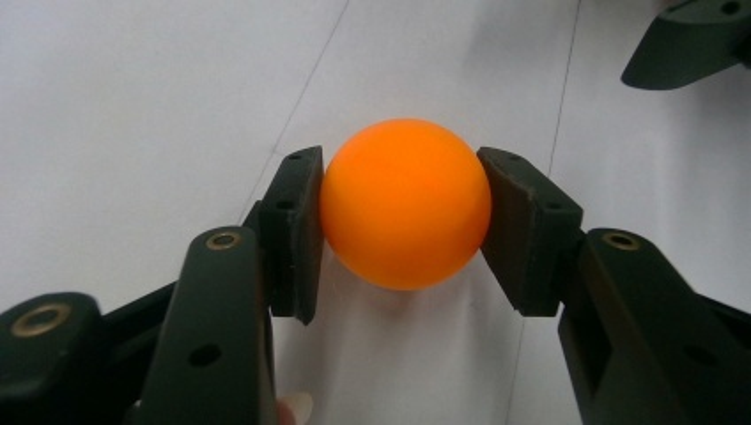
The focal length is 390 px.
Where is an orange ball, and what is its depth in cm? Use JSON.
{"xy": [404, 190], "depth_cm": 7.0}
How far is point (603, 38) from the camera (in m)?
0.168
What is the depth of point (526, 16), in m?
0.166
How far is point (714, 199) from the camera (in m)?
0.146
